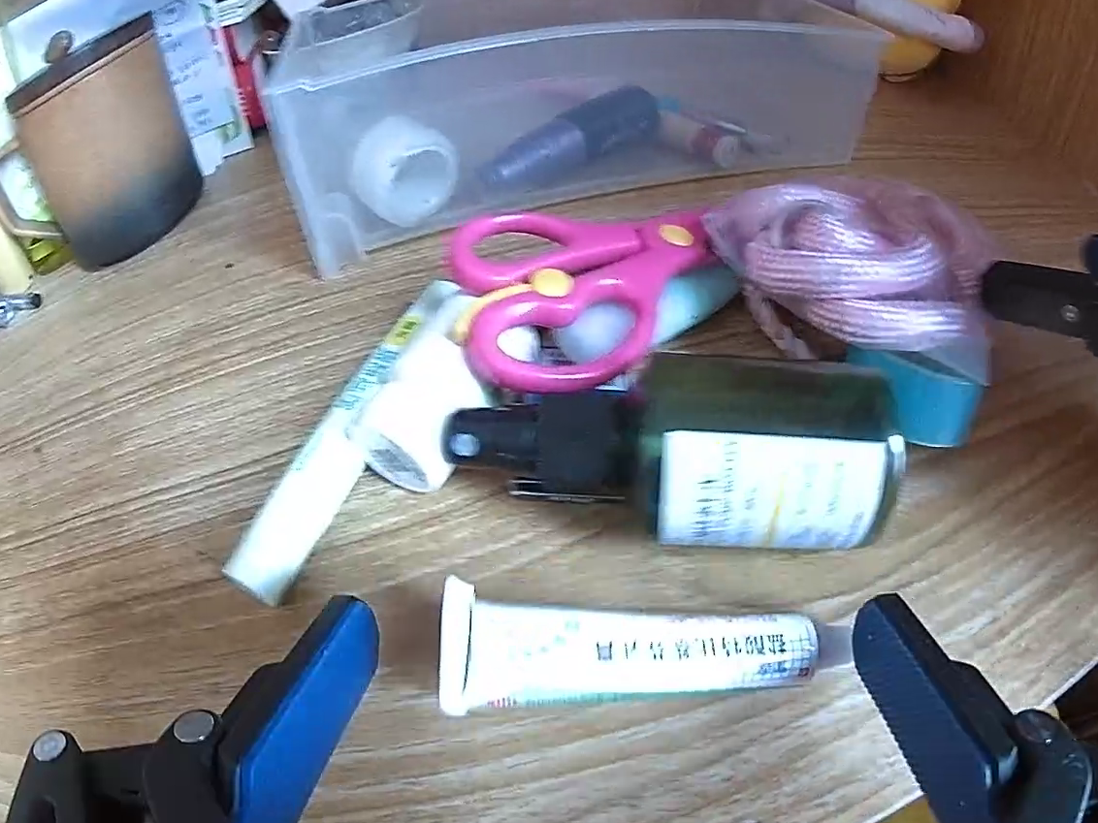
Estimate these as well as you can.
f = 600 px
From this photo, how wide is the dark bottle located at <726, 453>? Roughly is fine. Around 38 mm, I'd say.
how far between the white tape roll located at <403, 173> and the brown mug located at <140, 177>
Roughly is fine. Looks like 158 mm.
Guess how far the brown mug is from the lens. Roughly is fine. 198 mm from the camera.
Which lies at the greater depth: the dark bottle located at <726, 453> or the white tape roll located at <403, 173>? The farther one is the white tape roll.
